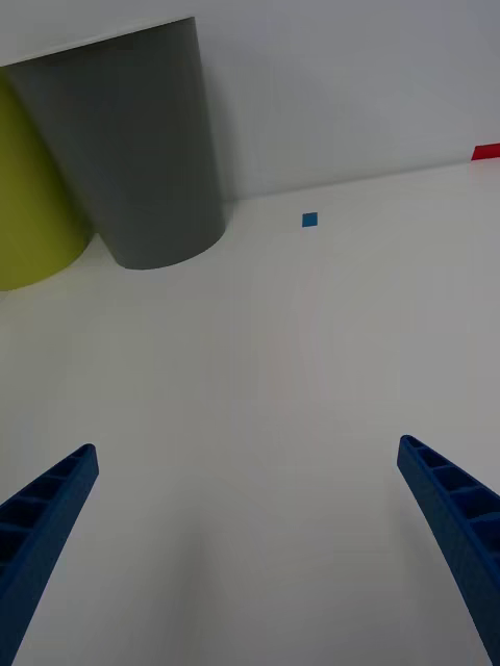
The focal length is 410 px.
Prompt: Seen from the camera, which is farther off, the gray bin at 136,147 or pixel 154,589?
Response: gray bin at 136,147

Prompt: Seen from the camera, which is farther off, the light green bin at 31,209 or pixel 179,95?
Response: light green bin at 31,209

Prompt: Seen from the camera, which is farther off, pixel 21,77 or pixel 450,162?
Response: pixel 450,162

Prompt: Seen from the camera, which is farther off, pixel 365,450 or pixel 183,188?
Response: pixel 183,188

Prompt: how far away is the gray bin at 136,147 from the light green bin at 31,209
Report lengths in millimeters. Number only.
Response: 202

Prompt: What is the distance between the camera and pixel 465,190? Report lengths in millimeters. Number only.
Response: 475

